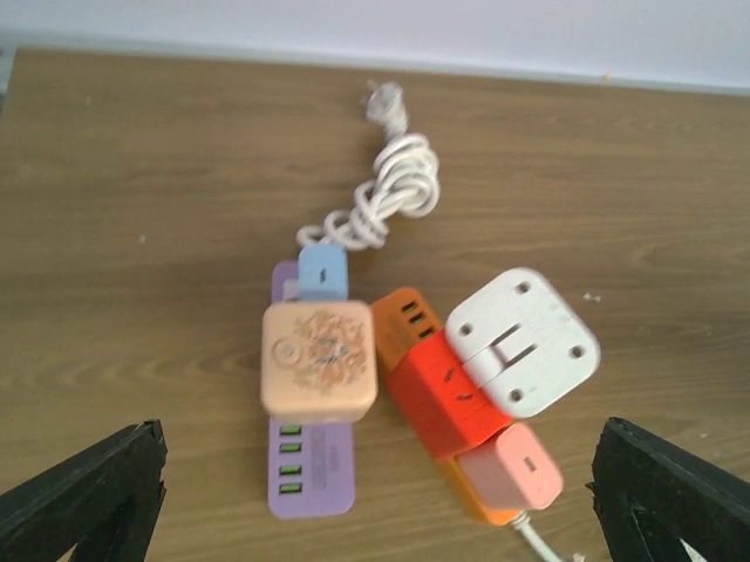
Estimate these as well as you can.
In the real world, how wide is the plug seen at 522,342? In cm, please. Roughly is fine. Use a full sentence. The real width of the plug seen at 522,342 is roughly 6 centimetres.
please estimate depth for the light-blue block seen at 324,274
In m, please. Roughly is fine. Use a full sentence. The light-blue block seen at 324,274 lies at roughly 0.27 metres from the camera.
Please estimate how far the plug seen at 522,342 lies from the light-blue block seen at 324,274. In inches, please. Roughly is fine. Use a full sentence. The straight-line distance between the plug seen at 522,342 and the light-blue block seen at 324,274 is 5 inches.
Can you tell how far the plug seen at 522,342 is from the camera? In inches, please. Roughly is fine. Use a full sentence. The camera sees the plug seen at 522,342 at a depth of 9 inches.
